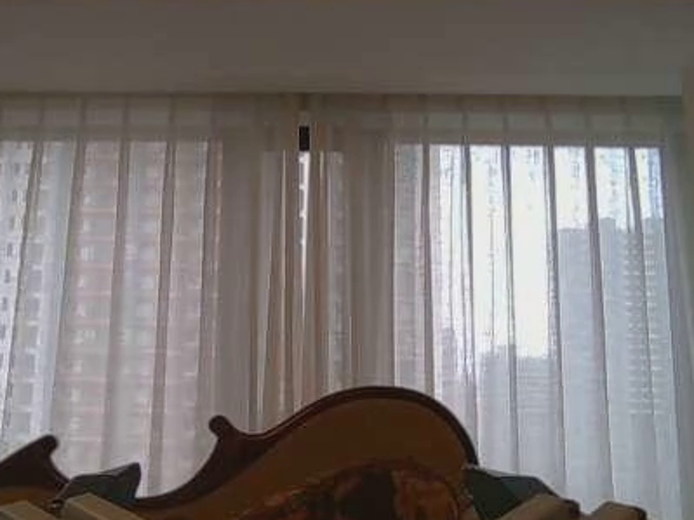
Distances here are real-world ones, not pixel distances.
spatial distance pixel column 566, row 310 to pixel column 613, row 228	0.4 m.
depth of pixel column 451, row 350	2.9 m.
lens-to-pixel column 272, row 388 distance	2.8 m.
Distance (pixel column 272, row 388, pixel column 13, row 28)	1.6 m.
